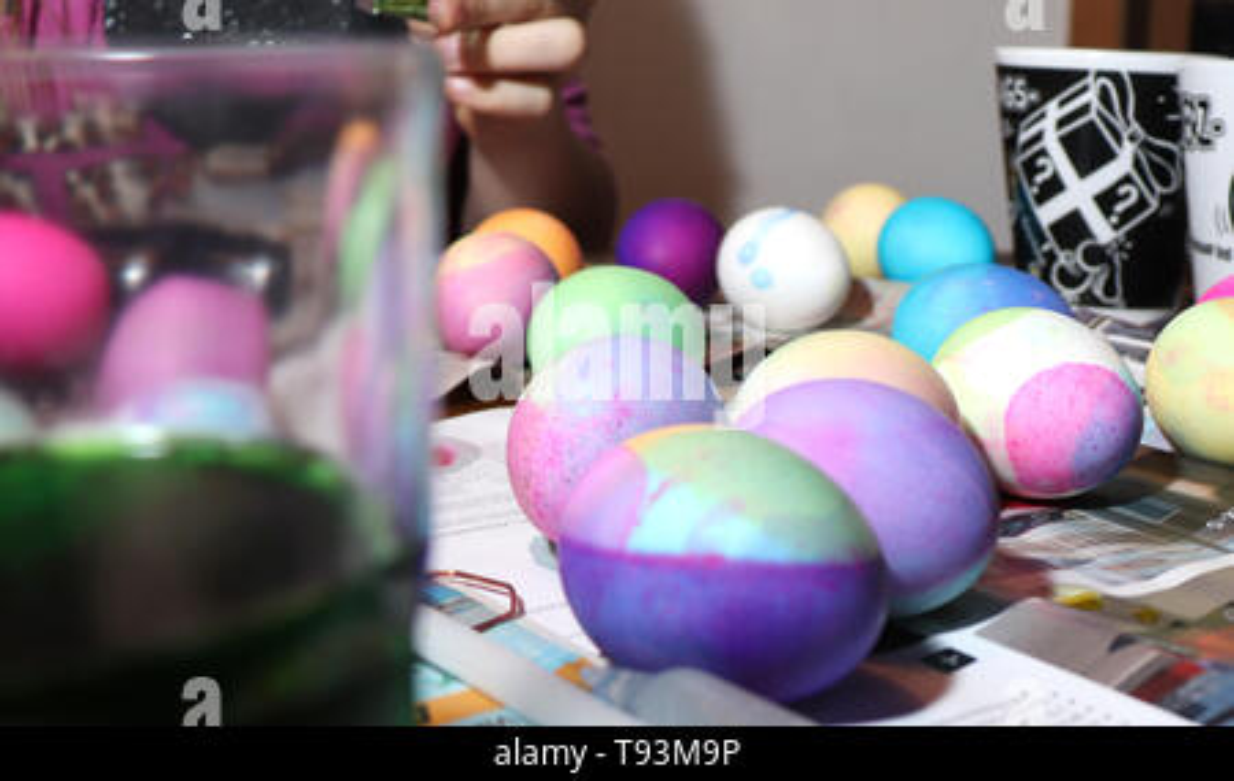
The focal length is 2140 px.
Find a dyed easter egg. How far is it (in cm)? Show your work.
Pixel: (722, 563)
Edges: (566, 508), (884, 617)
Apparent size = √((884 - 566)² + (617 - 508)²) = 336 px
True size ≈ 6.4 cm
Distance from the camera = focal length × true size / apparent size = 2140 × 6.4 / 336 = 40.8 cm
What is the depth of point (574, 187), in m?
0.866
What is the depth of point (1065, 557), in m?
0.480
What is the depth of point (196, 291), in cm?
32.2
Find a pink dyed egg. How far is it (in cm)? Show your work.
Pixel: (596, 415)
Edges: (511, 475), (684, 354)
Apparent size = √((684 - 511)² + (475 - 354)²) = 211 px
True size ≈ 4.7 cm
Distance from the camera = focal length × true size / apparent size = 2140 × 4.7 / 211 = 47.7 cm
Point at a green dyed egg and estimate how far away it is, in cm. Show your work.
Pixel: (612, 313)
Edges: (533, 319), (700, 311)
Apparent size = √((700 - 533)² + (319 - 311)²) = 167 px
True size ≈ 4.6 cm
Distance from the camera = focal length × true size / apparent size = 2140 × 4.6 / 167 = 58.9 cm
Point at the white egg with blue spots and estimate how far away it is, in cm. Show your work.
Pixel: (785, 269)
Edges: (725, 237), (843, 302)
Apparent size = √((843 - 725)² + (302 - 237)²) = 135 px
True size ≈ 4.3 cm
Distance from the camera = focal length × true size / apparent size = 2140 × 4.3 / 135 = 68.2 cm
